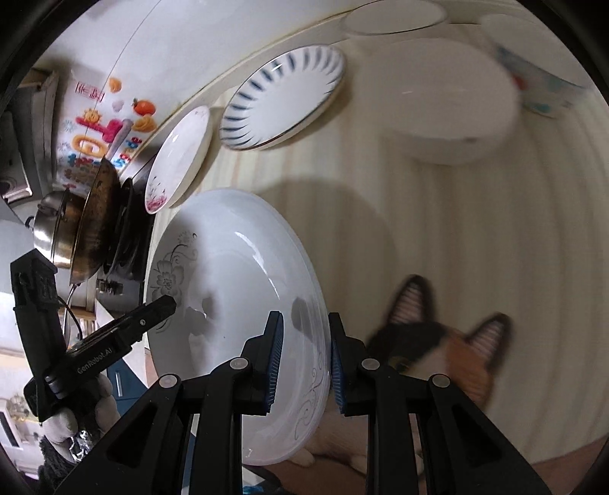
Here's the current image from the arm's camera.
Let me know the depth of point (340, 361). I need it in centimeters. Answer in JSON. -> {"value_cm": 7.7}
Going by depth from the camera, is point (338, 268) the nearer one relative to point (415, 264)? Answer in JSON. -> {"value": false}
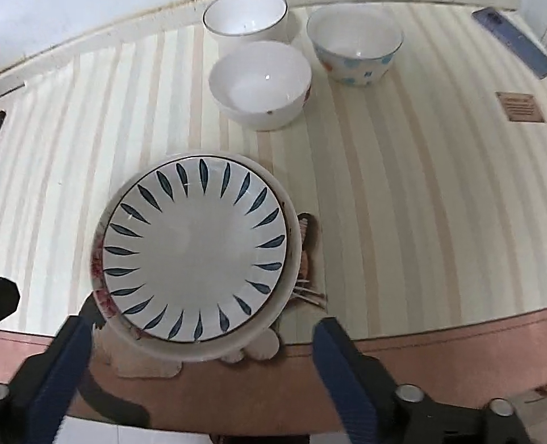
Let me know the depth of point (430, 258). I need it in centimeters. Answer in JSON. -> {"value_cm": 32.5}
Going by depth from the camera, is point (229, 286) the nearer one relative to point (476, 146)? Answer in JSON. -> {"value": true}
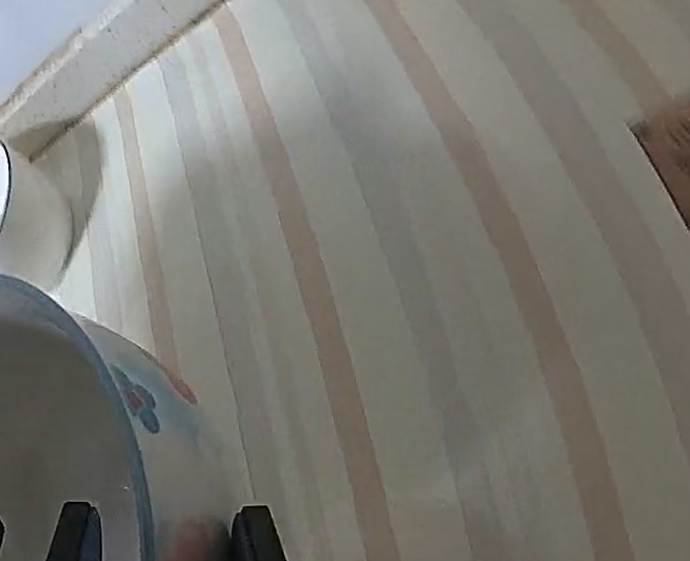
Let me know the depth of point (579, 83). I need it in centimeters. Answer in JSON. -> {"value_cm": 23.2}
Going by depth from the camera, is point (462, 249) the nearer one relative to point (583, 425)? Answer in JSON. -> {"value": false}
